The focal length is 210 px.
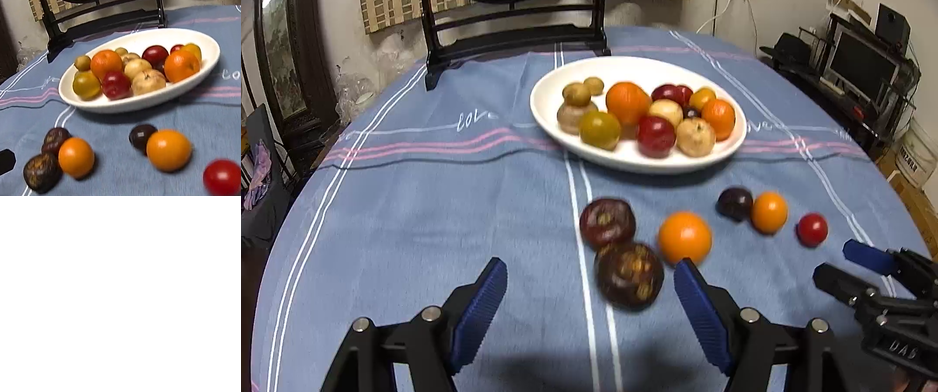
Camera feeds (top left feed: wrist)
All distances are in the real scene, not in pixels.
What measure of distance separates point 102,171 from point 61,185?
0.049 m

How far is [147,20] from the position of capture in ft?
1.861

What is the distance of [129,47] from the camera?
0.430 metres

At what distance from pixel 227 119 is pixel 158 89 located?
88 mm

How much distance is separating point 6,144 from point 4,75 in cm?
147.9

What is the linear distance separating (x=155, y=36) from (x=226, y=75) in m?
0.193

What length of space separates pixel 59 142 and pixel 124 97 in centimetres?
10.1

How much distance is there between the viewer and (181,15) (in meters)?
0.595

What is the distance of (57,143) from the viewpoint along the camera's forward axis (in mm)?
237

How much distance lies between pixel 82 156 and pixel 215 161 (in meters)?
0.120

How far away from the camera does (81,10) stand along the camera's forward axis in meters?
0.592

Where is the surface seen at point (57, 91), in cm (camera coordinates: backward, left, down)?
(-37.1, 11.5, -1.5)

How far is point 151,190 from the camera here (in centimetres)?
16.3

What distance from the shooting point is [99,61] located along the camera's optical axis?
29.4 cm

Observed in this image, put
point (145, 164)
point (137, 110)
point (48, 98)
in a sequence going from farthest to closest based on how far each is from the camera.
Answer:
point (48, 98) > point (137, 110) > point (145, 164)

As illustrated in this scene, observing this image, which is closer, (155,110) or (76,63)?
(155,110)

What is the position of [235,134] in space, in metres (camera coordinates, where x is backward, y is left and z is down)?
(-0.180, -0.111, 0.032)

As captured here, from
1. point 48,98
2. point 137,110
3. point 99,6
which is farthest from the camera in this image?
point 99,6

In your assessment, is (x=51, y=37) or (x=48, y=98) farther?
(x=51, y=37)

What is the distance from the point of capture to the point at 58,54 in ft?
2.129

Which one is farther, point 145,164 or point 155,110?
point 155,110

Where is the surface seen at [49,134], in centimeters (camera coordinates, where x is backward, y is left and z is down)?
(-25.3, 9.1, 4.1)

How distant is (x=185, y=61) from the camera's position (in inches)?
9.58
